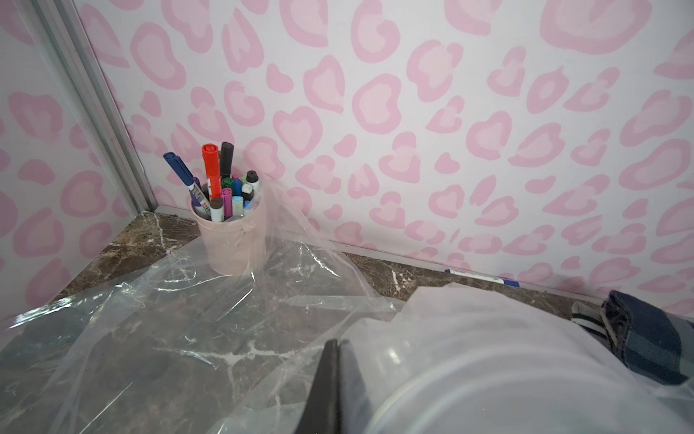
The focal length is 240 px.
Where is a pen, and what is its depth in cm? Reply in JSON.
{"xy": [210, 151], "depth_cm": 26.3}
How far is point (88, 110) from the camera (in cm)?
34.5
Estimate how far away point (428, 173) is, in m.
0.380
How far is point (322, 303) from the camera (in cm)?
38.2
